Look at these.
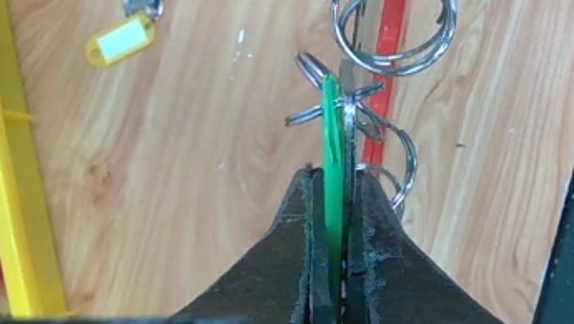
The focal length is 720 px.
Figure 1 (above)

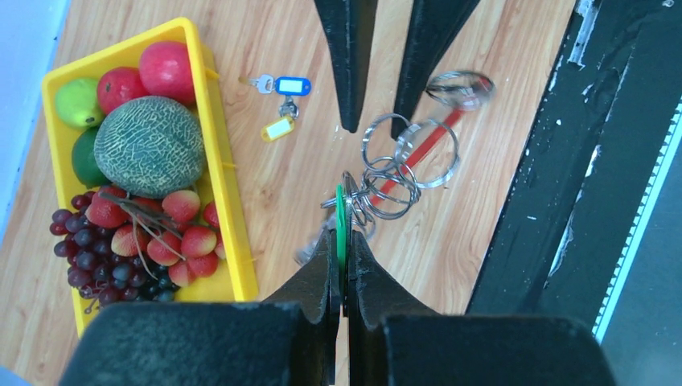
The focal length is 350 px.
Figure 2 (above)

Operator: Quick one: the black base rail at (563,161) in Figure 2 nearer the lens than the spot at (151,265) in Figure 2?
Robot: yep
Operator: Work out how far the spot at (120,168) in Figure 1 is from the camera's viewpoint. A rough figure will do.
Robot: 46 cm
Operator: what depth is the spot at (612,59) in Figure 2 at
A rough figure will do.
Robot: 36 cm
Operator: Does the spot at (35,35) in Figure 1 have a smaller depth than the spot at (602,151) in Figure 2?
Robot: nope
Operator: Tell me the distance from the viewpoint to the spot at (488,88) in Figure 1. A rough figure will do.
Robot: 41 cm
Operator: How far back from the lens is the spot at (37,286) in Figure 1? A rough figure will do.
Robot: 42 cm
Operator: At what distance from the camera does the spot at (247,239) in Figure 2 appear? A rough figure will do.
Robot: 45 cm
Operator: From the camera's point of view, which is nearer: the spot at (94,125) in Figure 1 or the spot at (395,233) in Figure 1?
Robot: the spot at (395,233) in Figure 1
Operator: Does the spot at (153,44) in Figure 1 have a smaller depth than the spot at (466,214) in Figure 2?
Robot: nope
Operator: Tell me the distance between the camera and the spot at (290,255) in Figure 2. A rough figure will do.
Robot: 44 cm
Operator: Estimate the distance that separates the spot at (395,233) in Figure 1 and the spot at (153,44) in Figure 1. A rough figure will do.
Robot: 38 cm
